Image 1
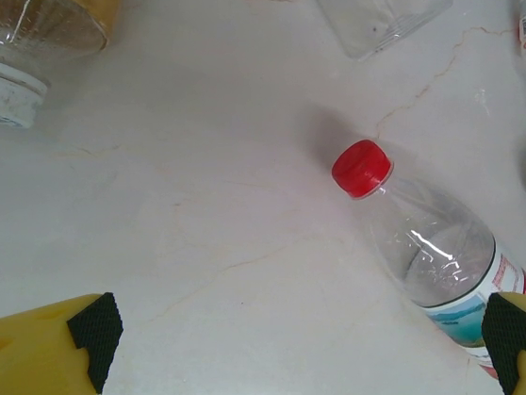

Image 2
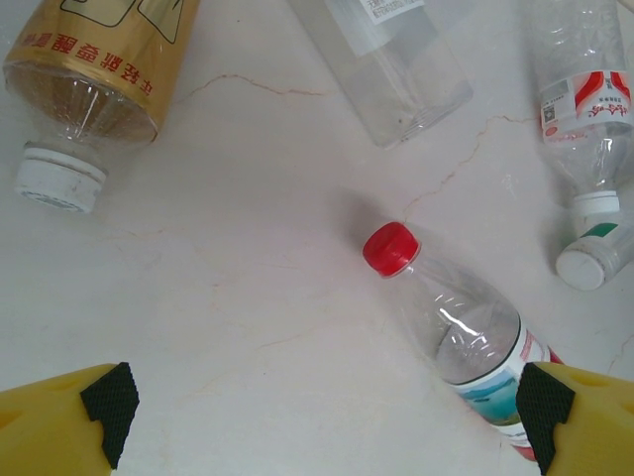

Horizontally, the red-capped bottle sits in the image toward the right.
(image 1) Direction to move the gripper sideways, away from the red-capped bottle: left.
